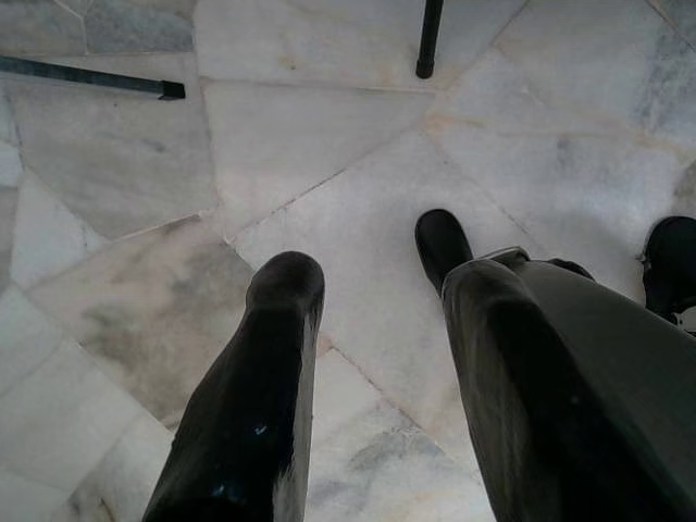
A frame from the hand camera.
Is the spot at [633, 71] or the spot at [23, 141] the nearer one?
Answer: That would be the spot at [633, 71].
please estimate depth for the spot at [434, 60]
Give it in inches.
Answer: Depth: 23.9 inches.
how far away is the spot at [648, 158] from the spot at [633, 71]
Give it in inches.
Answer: It's about 4.7 inches.
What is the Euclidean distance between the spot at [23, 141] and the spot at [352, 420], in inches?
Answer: Around 26.7 inches.
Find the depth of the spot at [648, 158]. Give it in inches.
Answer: Close to 23.7 inches.
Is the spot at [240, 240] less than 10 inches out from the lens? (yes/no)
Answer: No
